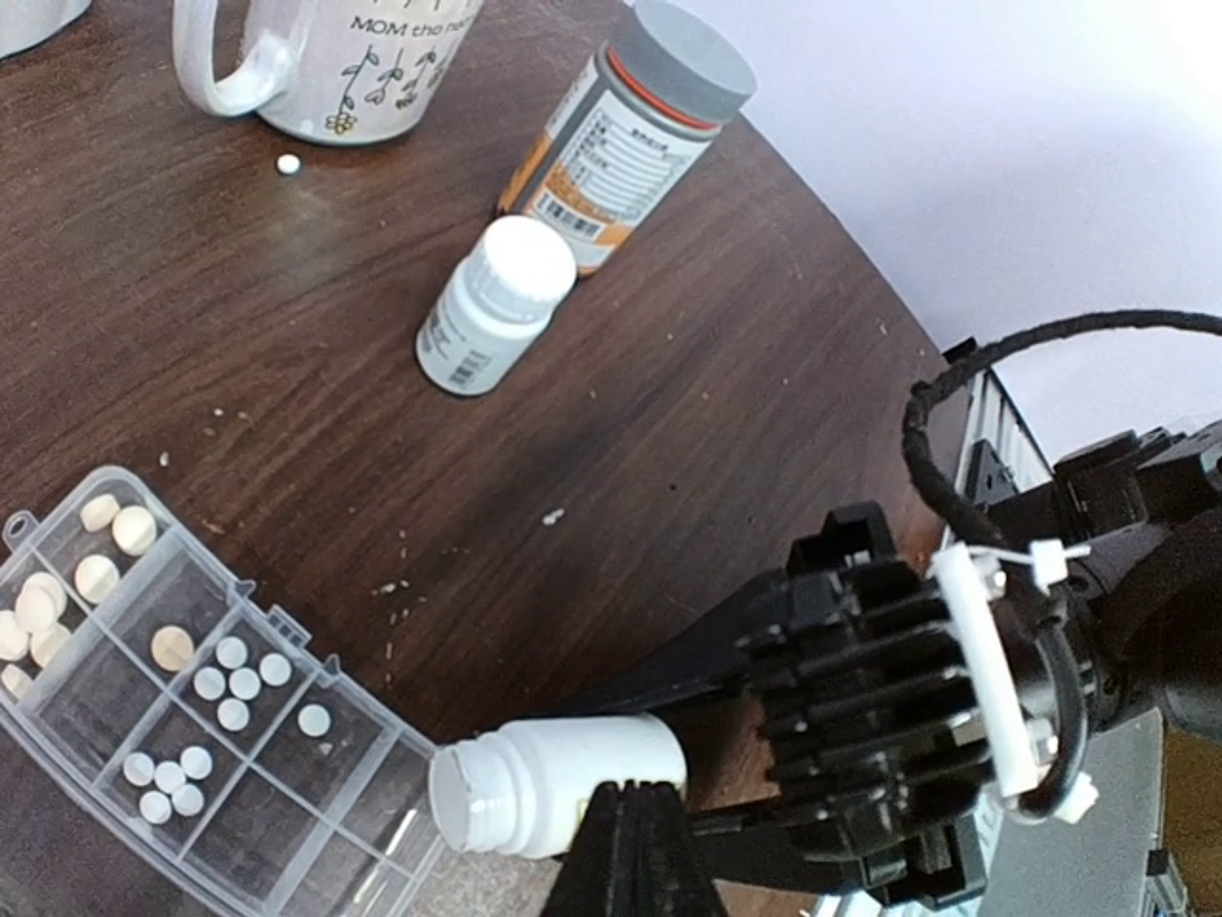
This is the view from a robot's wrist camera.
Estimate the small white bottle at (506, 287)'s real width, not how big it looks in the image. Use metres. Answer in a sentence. It's about 0.031 m across.
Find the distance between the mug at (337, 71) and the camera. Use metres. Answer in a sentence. I'd estimate 0.177 m.
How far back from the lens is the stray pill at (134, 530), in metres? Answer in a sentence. The camera is 0.132 m from the stray pill at (134, 530).
